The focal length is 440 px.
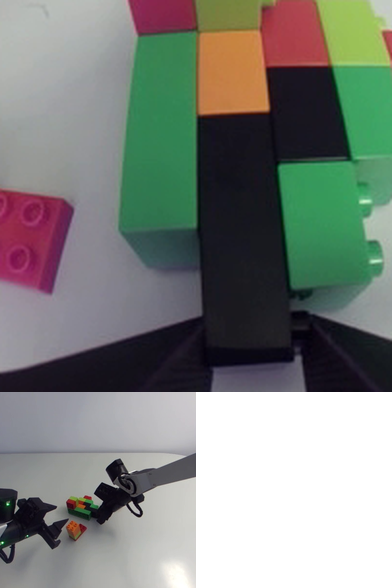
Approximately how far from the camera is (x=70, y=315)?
0.14m

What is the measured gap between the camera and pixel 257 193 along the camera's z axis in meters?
0.12

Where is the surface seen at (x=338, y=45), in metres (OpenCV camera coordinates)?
(0.046, -0.051, 0.137)

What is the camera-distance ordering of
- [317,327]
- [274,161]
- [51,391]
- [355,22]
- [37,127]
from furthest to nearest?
[37,127]
[355,22]
[274,161]
[317,327]
[51,391]

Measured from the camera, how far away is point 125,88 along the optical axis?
0.17 meters

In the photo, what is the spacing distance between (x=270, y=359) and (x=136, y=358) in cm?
4.1

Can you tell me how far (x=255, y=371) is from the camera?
0.12 metres

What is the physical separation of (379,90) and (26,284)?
0.13 metres

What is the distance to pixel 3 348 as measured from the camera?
136 mm

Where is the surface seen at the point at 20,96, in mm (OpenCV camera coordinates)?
(-78, -43, 180)

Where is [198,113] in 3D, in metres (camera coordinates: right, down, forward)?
(0.001, -0.024, 0.130)

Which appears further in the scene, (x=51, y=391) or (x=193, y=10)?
(x=193, y=10)

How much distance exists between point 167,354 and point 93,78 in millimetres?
129

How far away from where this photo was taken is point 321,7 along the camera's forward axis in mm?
147

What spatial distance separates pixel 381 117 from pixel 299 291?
0.191ft

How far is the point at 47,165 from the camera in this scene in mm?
162

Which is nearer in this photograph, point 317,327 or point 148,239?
point 317,327

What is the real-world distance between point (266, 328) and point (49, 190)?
96 millimetres

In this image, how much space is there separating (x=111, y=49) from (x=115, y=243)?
0.284 ft

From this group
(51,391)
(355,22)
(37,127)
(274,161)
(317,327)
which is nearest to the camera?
(51,391)

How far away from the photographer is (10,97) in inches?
7.11

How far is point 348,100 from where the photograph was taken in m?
0.13
